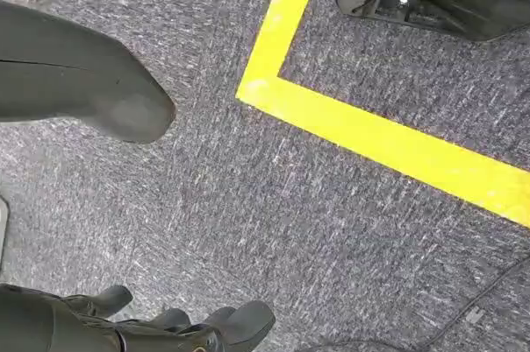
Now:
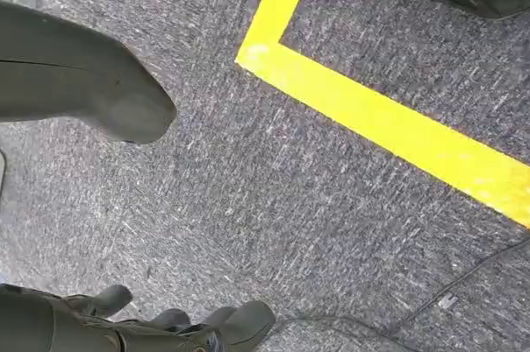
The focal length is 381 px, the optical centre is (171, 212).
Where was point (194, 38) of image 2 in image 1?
[193, 78]
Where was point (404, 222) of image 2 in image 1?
[421, 239]
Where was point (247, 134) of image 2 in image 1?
[254, 165]
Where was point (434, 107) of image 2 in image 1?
[436, 126]
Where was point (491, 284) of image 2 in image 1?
[518, 294]
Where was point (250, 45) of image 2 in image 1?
[249, 80]
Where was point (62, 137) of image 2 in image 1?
[66, 181]
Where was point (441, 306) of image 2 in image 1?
[469, 320]
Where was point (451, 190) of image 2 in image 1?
[463, 204]
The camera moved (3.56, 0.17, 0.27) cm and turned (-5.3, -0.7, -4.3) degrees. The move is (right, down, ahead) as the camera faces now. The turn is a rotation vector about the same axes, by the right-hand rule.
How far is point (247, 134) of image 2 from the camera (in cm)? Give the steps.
Match in image 1: (254, 165)
Lens distortion: small
Without the rotation = (254, 165) rotated by (5.3, 0.7, 4.3) degrees = (265, 135)
Disparity in x = 265 - 247 = 18 px
Pixels from centre = 265 - 171 = 94 px
Depth = (focal length * move right - pixels from centre * move ahead) / disparity = (381 * 3.56 - 94 * 0.27) / 18 = (1356.36 - 25.38) / 18 = 1330.98 / 18 = 73.9 cm
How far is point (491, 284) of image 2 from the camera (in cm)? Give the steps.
Match in image 1: (518, 294)
Lens distortion: small
Without the rotation = (518, 294) rotated by (5.3, 0.7, 4.3) degrees = (514, 284)
Disparity in x = 514 - 491 = 23 px
Pixels from centre = 514 - 171 = 343 px
Depth = (focal length * move right - pixels from centre * move ahead) / disparity = (381 * 3.56 - 343 * 0.27) / 23 = (1356.36 - 92.61) / 23 = 1263.75 / 23 = 54.9 cm
